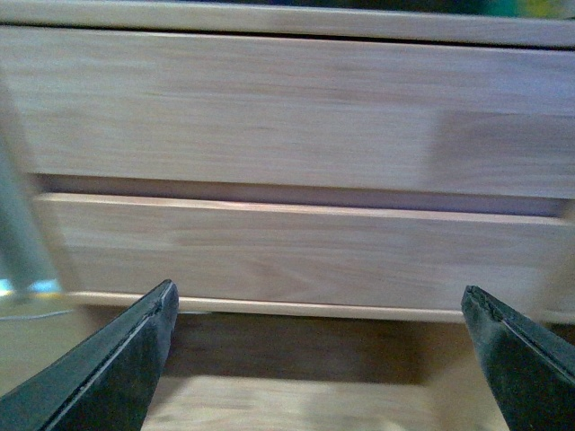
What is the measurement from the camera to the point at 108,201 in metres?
0.363

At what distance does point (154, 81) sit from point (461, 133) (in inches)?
10.54

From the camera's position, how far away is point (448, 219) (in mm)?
363

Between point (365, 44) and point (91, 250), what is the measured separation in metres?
0.348

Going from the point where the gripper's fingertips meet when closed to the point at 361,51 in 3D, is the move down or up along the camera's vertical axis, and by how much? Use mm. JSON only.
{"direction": "up", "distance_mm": 154}

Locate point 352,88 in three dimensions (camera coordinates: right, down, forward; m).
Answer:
(0.054, -0.110, 0.296)

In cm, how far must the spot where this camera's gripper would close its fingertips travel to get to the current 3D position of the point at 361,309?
35.1

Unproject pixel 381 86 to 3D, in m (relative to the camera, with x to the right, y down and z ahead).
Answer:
(0.078, -0.111, 0.295)

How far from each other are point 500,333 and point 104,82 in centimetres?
32.9

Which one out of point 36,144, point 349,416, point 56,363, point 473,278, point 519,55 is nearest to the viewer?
point 56,363

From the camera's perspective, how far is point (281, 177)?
0.343m

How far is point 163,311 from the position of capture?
0.091 m

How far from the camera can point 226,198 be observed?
1.204 feet

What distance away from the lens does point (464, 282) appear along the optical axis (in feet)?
1.340

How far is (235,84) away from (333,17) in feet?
0.302

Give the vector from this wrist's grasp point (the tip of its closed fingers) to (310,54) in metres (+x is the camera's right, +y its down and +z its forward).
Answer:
(0.010, -0.153, 0.181)

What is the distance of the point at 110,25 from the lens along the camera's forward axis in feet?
0.906

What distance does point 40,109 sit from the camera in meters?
0.314

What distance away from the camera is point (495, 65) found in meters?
0.283

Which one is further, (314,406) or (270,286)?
(314,406)

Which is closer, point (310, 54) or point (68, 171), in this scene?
point (310, 54)

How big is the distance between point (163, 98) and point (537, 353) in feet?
1.014

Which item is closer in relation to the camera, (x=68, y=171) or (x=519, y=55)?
(x=519, y=55)

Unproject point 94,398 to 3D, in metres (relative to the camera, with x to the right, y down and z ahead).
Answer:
(-0.036, 0.033, 0.066)

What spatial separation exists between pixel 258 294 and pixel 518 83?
0.328m

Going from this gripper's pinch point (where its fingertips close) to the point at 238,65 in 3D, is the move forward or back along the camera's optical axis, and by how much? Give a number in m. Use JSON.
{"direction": "forward", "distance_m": 0.187}

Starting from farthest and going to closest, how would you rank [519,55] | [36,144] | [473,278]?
[473,278] → [36,144] → [519,55]
